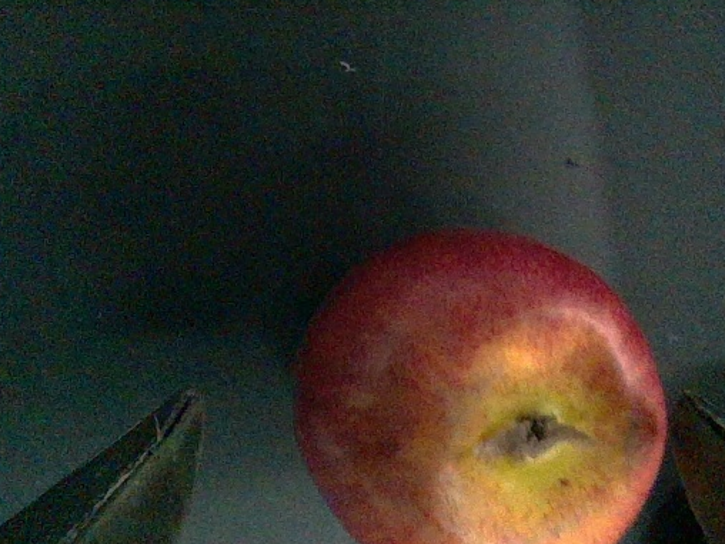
What distance is point (103,183) from the camera at? I need it in centimetres.

16.6 centimetres

Depth-wise, which is further back, point (545,516) or point (660,139)?

point (660,139)

Determine the distance from point (103,183) to point (383,136). I need it in centimetres.

8.2 centimetres

What is the distance between point (660,139) and point (671,153), measured point to point? I need it in centimetres.

0.6 centimetres

